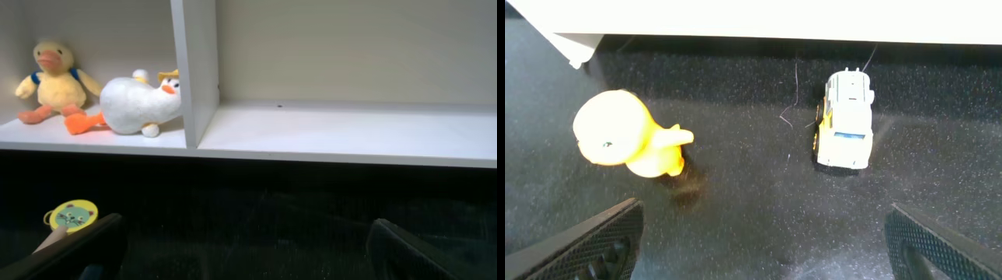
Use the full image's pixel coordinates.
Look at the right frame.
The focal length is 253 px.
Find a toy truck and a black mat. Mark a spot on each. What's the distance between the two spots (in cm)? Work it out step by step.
Toy truck: at (845, 129), depth: about 25.9 cm
Black mat: at (737, 218), depth: about 29.4 cm
Gap across the image: about 15.1 cm
Depth gap = 29.4 - 25.9 = 3.5 cm
Total distance = sqrt(gap across the image^2 + depth gap^2) = sqrt(15.1^2 + 3.5^2) = 15.5 cm
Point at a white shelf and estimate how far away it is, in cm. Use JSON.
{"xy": [737, 15], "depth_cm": 29.6}
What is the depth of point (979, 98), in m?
0.331
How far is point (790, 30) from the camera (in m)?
0.299
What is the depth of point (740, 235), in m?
0.284
